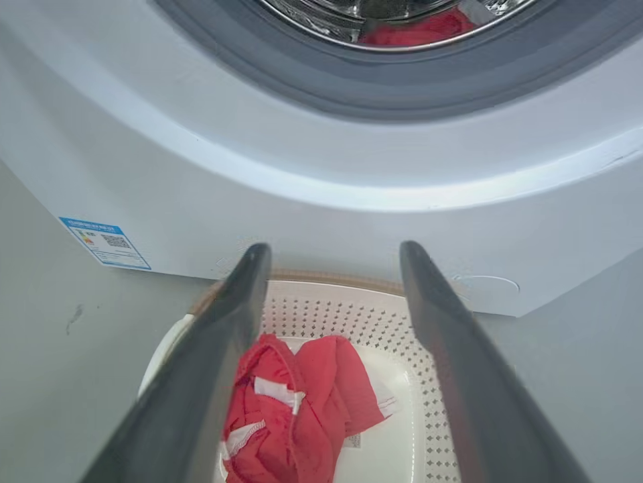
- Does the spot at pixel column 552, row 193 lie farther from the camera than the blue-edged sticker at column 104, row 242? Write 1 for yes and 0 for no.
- 0
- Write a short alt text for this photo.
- A gripper reaches over a white basket holding red fabric, in front of a front-loading washing machine.
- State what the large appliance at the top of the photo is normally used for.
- It is normally used for washing clothes and other fabrics.
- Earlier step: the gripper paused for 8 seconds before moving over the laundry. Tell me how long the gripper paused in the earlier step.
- 8 seconds
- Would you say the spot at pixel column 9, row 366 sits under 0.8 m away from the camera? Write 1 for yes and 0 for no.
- 1
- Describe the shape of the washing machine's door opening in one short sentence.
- The opening is round, with only its lower curve in view.
